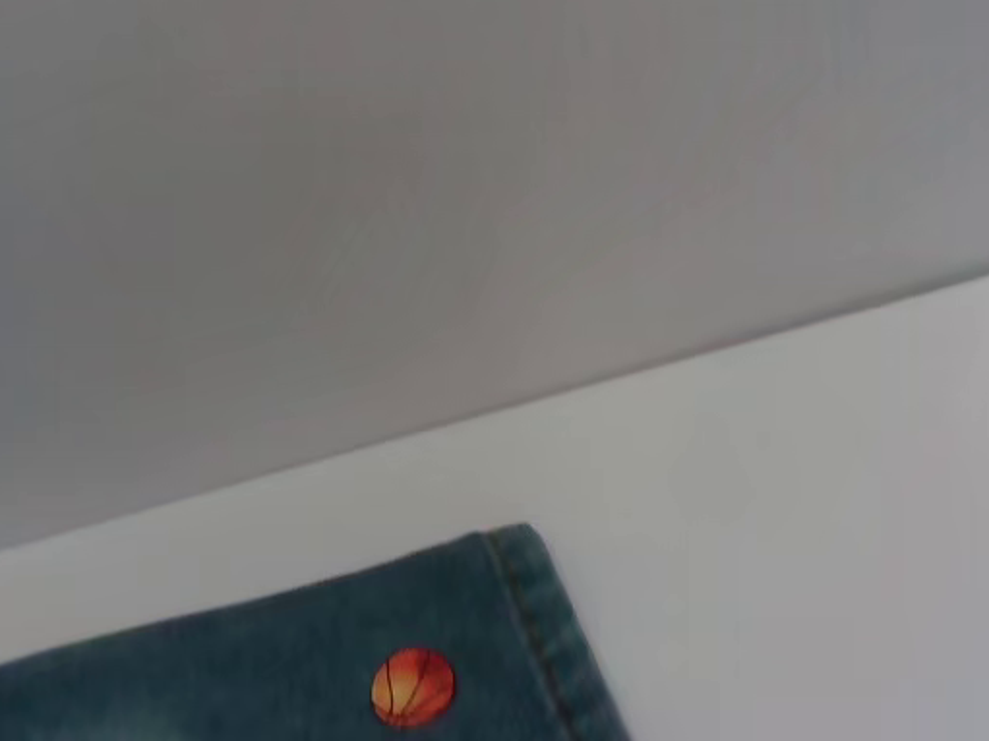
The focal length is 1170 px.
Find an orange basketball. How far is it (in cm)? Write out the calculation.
Pixel: (415, 689)
Endpoints: (372, 688), (455, 688)
Size in pixels = 455 − 372 = 83 px
True size ≈ 2.8 cm
Depth = focal length × true size / size in pixels = 1170 × 2.8 / 83 = 39.5 cm
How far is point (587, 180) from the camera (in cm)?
41.5
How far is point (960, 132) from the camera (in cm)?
42.4
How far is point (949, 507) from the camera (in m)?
0.39
